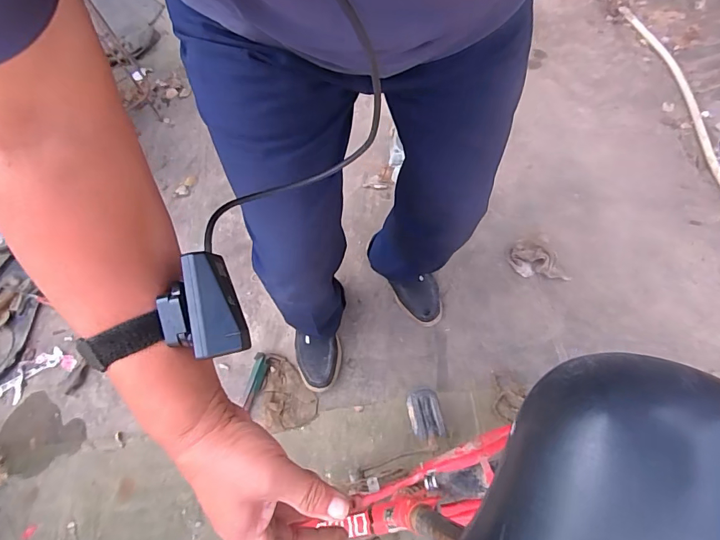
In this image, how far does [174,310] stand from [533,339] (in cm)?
91.5

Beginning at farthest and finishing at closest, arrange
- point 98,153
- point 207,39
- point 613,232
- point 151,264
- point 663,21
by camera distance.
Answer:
point 663,21
point 613,232
point 207,39
point 151,264
point 98,153

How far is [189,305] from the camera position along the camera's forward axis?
10.50 inches

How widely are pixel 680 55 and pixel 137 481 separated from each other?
6.177 ft

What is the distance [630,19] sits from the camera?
1401mm

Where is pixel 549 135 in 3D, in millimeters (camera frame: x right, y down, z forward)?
(556, -395, 1237)

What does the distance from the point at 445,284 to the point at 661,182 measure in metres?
0.674

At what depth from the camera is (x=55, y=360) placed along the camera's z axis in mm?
979

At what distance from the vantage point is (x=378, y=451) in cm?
87.6

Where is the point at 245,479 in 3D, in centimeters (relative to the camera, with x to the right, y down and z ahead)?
(-7.4, 13.6, 27.3)

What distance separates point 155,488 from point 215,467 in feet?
2.573

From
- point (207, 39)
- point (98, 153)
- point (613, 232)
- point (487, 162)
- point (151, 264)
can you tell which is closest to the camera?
point (98, 153)

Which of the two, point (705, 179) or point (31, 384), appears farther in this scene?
point (705, 179)

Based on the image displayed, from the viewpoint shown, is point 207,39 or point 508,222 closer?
point 207,39

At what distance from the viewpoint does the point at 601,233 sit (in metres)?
1.075

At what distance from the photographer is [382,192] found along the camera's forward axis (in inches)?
46.70

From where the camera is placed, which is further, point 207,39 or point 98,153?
point 207,39

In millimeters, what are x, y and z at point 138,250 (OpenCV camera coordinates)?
(-140, -12, 266)

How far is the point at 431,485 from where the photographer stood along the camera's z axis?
499 mm

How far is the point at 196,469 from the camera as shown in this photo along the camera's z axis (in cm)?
27.4

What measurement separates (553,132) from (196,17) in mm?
1119

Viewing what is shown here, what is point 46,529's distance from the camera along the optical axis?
32.67 inches

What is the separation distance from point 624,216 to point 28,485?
151.8 cm
